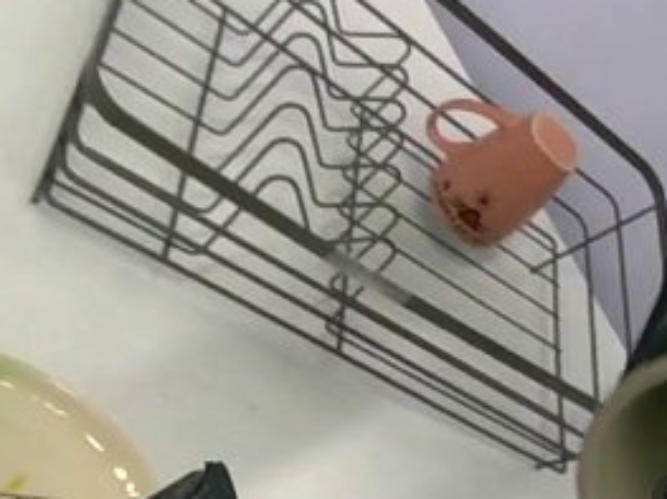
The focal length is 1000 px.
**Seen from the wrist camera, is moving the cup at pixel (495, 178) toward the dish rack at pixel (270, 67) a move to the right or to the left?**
Left

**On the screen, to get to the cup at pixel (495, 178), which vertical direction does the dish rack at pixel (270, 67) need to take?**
Down

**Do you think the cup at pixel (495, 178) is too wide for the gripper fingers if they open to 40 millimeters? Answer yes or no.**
Yes

